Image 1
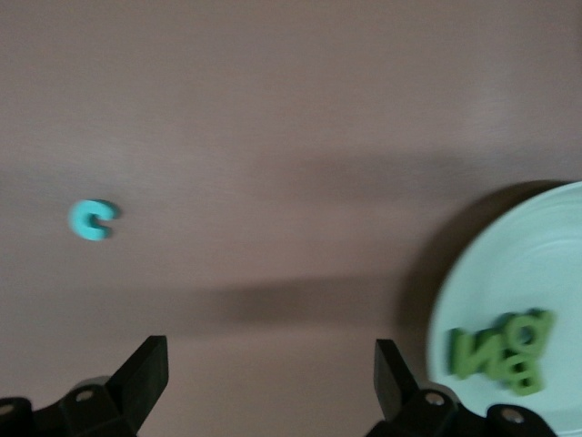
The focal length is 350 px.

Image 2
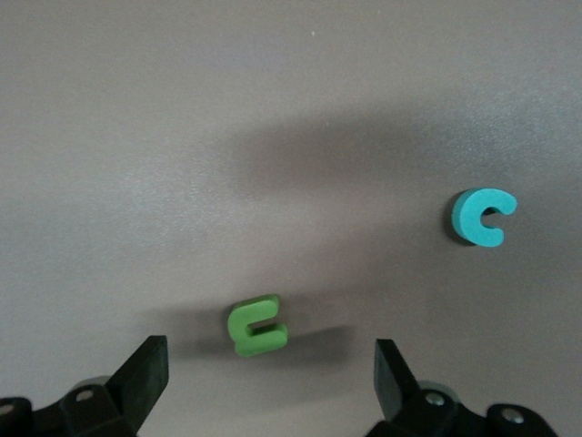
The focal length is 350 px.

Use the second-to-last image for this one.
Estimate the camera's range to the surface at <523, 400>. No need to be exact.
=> 24 cm
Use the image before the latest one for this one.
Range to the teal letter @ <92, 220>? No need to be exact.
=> 22 cm
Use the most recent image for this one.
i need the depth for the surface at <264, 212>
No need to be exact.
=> 16 cm
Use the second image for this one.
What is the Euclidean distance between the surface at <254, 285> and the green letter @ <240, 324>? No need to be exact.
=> 2 cm
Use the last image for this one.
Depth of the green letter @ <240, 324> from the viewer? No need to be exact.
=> 16 cm
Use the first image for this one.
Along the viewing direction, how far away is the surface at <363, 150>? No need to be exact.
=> 22 cm
